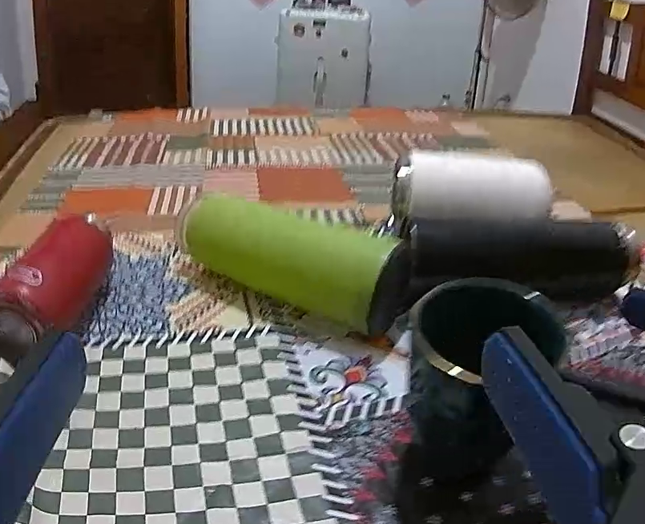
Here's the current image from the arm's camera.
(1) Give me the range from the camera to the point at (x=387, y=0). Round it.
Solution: Measured from the camera, the point at (x=387, y=0) is 204 cm away.
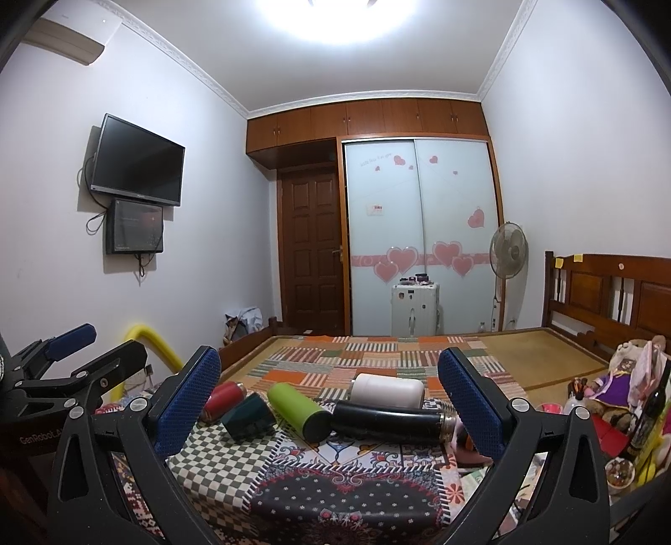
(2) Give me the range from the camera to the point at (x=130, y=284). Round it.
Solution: Measured from the camera, the point at (x=130, y=284) is 115 cm away.
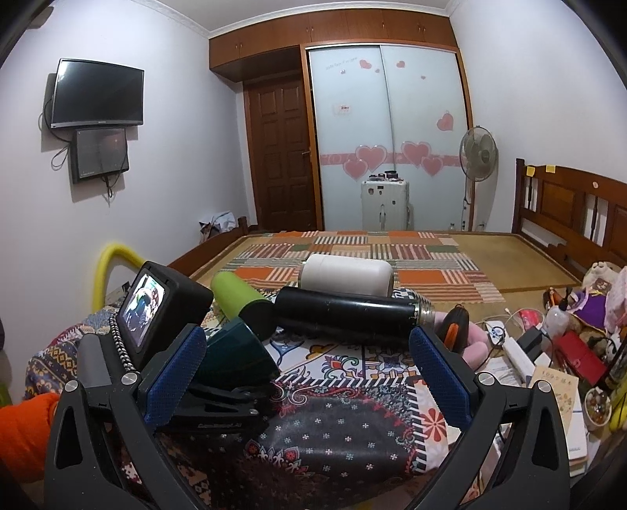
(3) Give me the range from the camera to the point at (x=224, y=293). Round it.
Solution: Measured from the camera, the point at (x=224, y=293) is 36 cm away.
